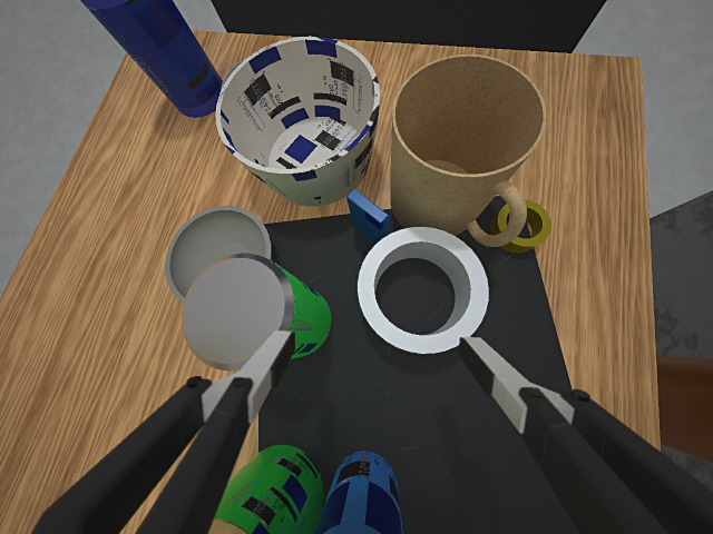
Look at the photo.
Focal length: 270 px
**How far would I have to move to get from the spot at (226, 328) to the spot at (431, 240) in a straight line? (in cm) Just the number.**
16.4

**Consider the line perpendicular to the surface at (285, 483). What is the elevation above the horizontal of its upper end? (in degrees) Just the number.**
0

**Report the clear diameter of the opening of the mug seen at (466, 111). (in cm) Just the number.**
9.3

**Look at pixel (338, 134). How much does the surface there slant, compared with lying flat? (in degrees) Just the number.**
0

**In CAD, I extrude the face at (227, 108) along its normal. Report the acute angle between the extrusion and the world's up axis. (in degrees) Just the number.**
86

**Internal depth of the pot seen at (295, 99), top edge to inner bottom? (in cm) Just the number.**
7.8

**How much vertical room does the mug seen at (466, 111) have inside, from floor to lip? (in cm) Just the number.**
11.2

